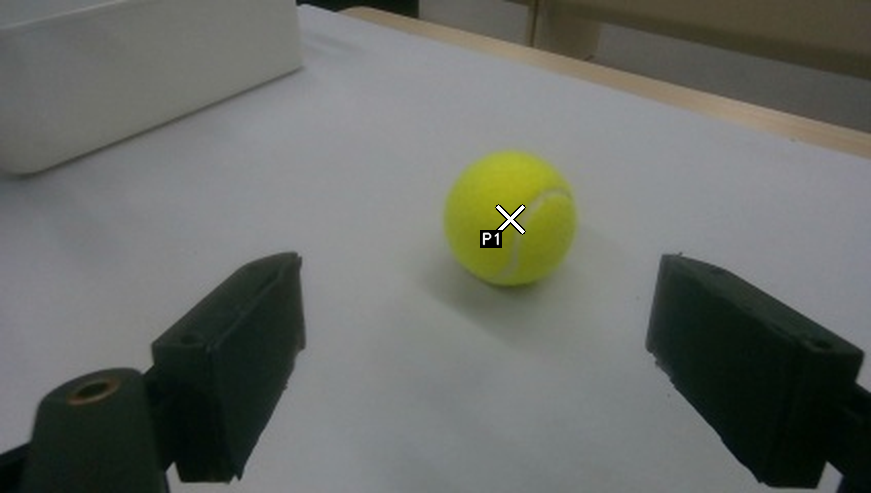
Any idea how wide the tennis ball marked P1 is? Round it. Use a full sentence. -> Width-wise, the tennis ball marked P1 comes in at 6 cm.
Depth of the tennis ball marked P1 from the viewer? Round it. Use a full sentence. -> The tennis ball marked P1 has a depth from the camera of 20 cm.
